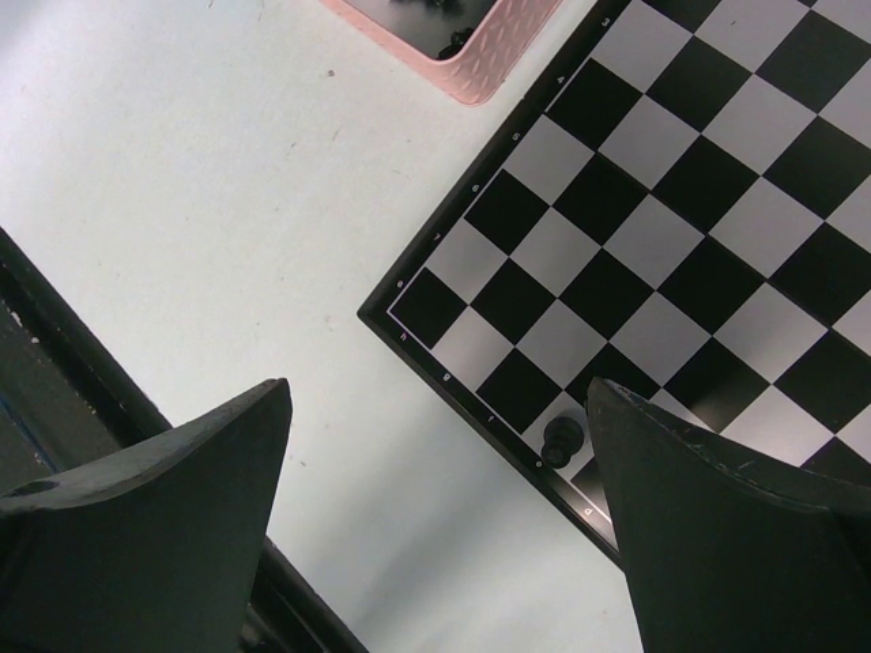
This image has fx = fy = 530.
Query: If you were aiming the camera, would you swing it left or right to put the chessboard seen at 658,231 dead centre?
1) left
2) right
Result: 2
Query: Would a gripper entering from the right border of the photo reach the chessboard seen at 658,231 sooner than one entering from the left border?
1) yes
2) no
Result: 1
